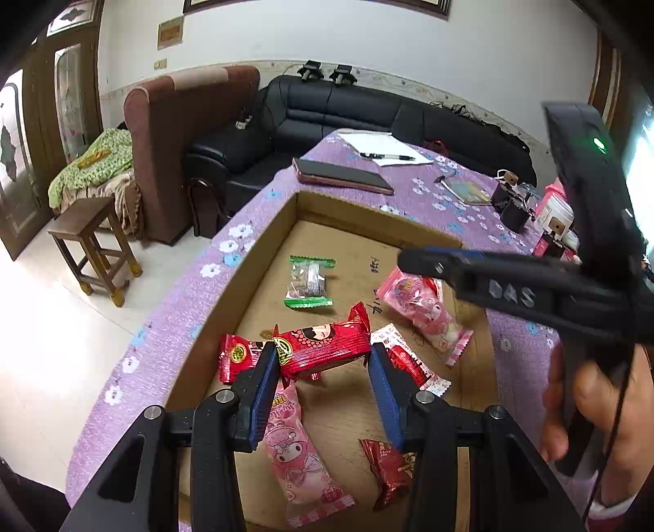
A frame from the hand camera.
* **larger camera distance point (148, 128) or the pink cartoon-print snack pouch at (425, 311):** point (148, 128)
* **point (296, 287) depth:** 20.6 centimetres
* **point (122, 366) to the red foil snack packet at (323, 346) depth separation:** 3.1 centimetres
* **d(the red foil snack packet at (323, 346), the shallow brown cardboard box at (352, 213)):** 19.3 centimetres
